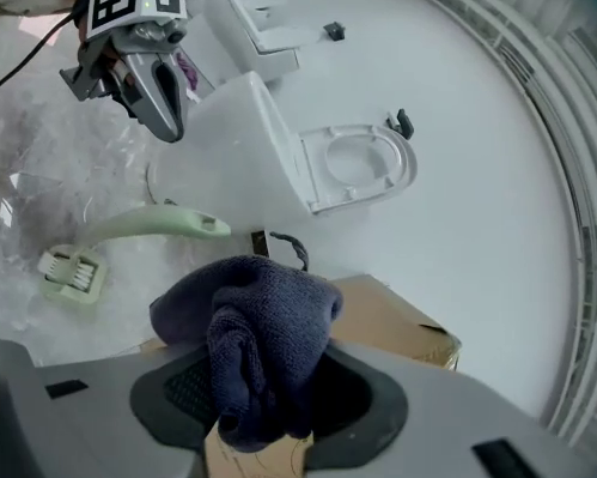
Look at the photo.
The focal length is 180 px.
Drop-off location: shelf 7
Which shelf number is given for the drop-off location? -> The drop-off location is shelf 7.
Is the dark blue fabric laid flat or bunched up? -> Bunched up
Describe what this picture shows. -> A gripper holds a dark blue cloth above a cardboard box, with a white toilet model, a pale green-handled brush and another gripper nearby.
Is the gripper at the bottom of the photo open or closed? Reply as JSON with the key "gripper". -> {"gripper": "closed"}
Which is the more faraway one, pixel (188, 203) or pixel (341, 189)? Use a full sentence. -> Depth comparison of pixel (188, 203) and pixel (341, 189): the farther is pixel (341, 189).
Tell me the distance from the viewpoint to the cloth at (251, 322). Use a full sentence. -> The distance from the camera to the cloth at (251, 322) is 7.2 cm.
